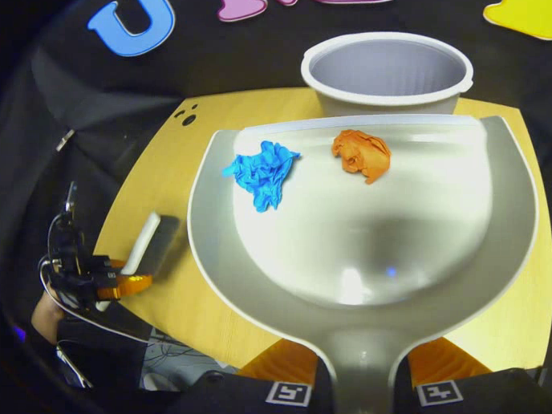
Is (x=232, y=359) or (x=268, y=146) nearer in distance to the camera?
(x=268, y=146)

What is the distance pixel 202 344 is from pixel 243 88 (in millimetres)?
709

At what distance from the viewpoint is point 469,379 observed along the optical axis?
1.87 inches

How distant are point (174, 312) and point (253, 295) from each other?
0.40 m

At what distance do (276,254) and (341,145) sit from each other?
0.09 metres

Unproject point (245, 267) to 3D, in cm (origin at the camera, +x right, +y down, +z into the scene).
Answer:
(-2.0, 4.1, 15.4)

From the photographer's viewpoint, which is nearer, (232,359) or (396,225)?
(396,225)

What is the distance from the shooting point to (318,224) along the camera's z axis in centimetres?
15.2

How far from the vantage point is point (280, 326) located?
0.361 feet

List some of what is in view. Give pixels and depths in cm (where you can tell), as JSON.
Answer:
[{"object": "yellow wood-grain table", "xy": [168, 177], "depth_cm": 63.4}, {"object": "garbage bin", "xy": [387, 71]}, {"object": "orange wad", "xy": [363, 152], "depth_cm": 14.6}, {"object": "blue wad", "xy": [261, 172], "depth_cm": 17.6}]

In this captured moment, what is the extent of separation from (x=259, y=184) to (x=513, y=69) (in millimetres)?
520

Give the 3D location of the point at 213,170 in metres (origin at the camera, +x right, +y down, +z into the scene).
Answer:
(-0.045, -0.028, 0.175)

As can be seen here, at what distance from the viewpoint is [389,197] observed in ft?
0.46

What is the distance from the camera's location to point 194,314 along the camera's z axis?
419 millimetres

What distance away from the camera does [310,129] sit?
0.17 m

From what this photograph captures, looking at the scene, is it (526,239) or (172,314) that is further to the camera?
(172,314)

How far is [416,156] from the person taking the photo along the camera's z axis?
5.38 inches

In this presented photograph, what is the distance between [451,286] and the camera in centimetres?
10.4
